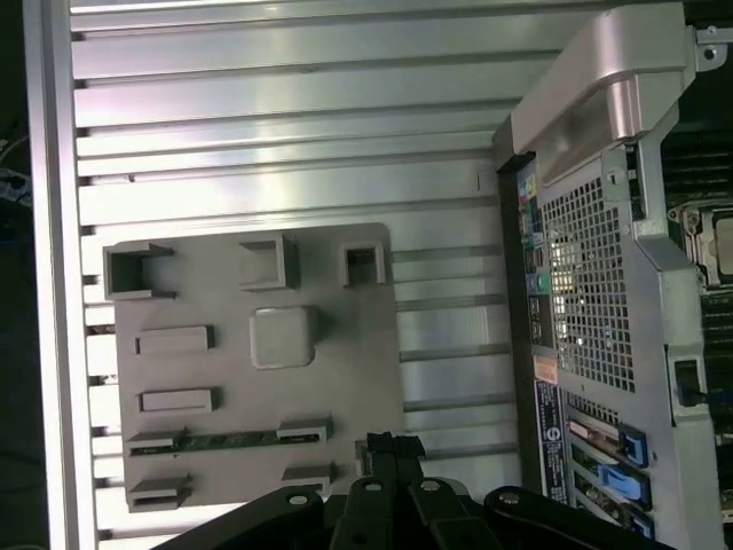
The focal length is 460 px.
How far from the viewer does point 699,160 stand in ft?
1.146

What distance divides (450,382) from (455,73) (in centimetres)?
24.9

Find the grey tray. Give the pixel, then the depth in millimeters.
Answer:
[344, 379], 351 millimeters

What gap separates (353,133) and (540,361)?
22.7cm

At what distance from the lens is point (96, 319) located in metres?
0.356

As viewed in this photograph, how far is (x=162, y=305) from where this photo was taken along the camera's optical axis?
0.349 metres

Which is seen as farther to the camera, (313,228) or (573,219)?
(313,228)

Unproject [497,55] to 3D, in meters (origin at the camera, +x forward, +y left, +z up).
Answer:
(0.371, -0.110, 0.187)

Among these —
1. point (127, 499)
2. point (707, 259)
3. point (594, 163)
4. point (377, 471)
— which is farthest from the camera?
point (707, 259)

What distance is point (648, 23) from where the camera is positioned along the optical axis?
0.199 m

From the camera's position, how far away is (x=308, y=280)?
353mm

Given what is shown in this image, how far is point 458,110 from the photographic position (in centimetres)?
36.7

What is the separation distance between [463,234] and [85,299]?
0.305m

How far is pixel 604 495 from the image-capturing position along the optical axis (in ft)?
0.896

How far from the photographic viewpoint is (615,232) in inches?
8.83

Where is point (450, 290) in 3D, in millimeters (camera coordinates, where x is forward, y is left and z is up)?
(362, -69, -7)

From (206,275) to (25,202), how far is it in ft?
3.675

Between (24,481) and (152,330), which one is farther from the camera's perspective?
(24,481)
